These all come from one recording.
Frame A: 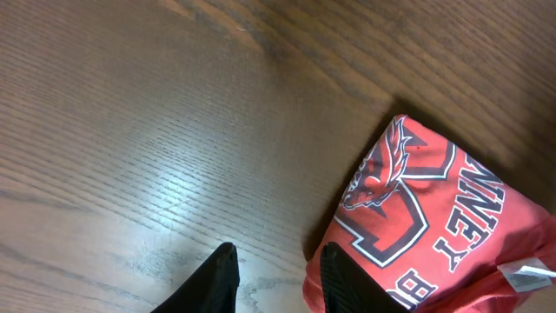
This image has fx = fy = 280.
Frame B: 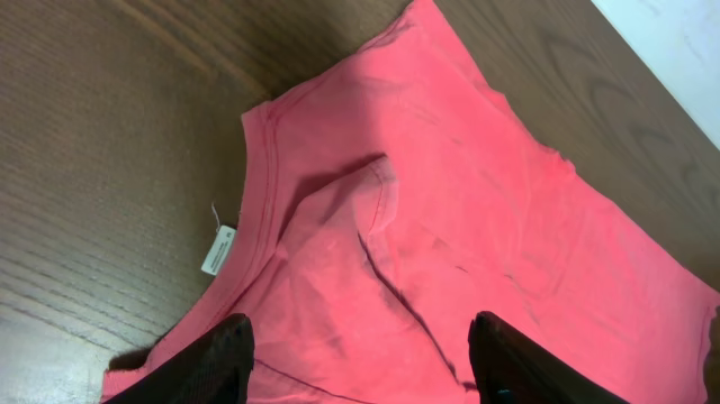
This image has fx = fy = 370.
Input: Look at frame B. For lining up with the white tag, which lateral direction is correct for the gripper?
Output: Left.
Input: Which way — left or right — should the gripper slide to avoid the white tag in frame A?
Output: Left.
